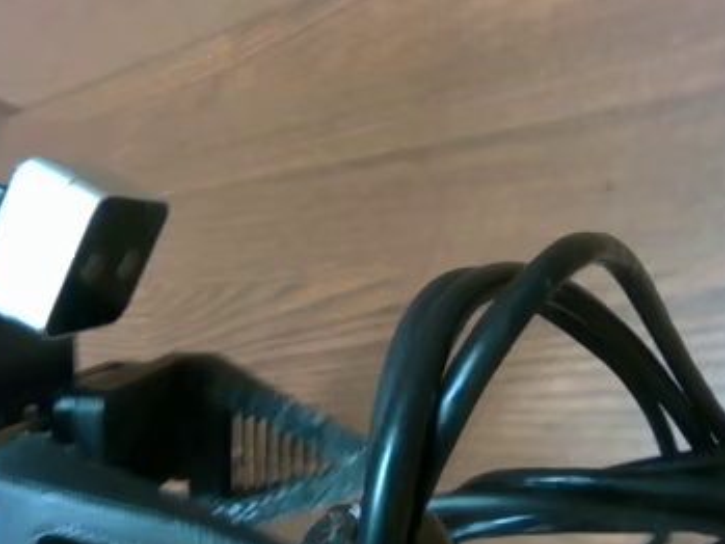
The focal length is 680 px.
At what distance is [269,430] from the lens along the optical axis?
234mm

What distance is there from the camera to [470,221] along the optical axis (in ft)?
1.33

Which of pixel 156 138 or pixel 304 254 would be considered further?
pixel 156 138

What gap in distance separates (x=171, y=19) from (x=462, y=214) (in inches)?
16.20

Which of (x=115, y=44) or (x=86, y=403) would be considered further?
(x=115, y=44)

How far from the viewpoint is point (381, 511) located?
7.5cm

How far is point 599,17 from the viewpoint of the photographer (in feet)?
1.28

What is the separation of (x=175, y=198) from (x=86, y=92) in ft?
0.96

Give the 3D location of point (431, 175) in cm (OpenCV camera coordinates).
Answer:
(4.5, -6.2, 43.5)

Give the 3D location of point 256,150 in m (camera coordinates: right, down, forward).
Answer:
(-0.086, -0.100, 0.567)

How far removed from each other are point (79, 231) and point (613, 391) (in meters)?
0.25

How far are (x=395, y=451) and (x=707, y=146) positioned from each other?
31.0 cm

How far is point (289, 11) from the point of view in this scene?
60.0 centimetres

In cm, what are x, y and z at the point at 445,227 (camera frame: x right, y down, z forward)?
(5.2, -2.7, 41.5)

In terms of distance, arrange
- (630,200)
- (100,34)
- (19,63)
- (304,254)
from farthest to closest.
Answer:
(19,63)
(100,34)
(304,254)
(630,200)

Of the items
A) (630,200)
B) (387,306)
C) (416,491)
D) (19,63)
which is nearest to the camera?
(416,491)

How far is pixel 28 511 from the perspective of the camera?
0.14m

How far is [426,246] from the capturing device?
420 mm

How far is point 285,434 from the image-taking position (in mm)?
234

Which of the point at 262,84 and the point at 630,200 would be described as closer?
the point at 630,200

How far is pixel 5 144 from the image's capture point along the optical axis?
0.94m

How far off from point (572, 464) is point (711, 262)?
117 millimetres

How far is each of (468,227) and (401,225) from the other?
0.166 feet
